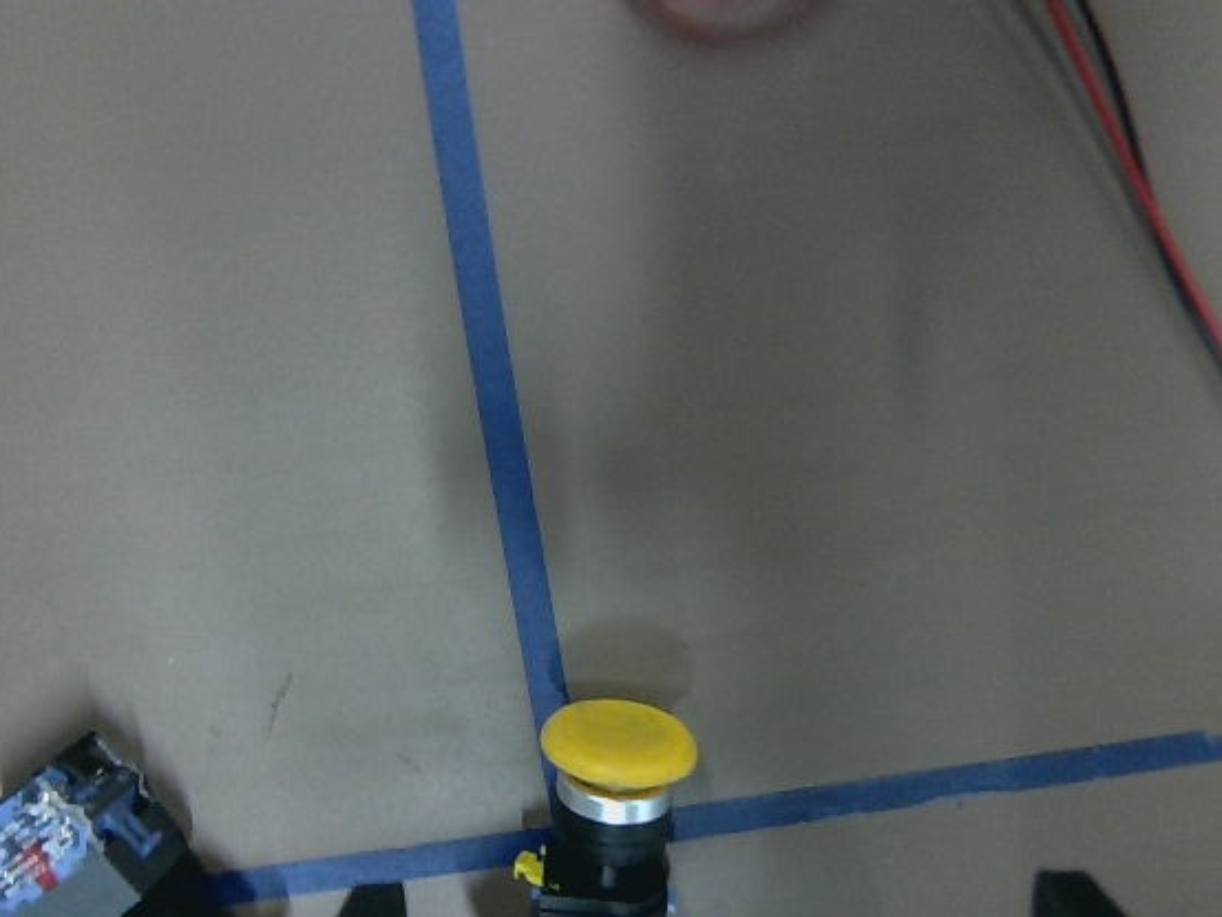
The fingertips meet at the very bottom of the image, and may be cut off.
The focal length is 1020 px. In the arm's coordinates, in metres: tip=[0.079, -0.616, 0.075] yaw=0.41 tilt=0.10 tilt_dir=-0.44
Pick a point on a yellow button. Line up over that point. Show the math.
Yellow button: pixel (622, 745)
Where the gripper would land: (653, 674)
Offset right in the picture ≈ -0.009 m
Offset up in the picture ≈ -0.009 m
Picture right, in the arm's axes = (cos(yaw), sin(yaw)) = (cos(0.41), sin(0.41)) = (0.917, 0.399)
Picture up, in the arm's axes = (-sin(yaw), cos(yaw)) = (-0.399, 0.917)
Move = offset right × picture right + offset up × picture up = -0.009 × (0.917, 0.399) + (-0.009) × (-0.399, 0.917) = (-0.005, -0.012) m
New position = tip + move = (0.079, -0.616) + (-0.005, -0.012) = (0.074, -0.628) m
Distance to move = √((-0.005)² + (-0.012)²) = 0.013 m
Lined up to begin with (within 0.02 m)? 0.013 < 0.02, so yes
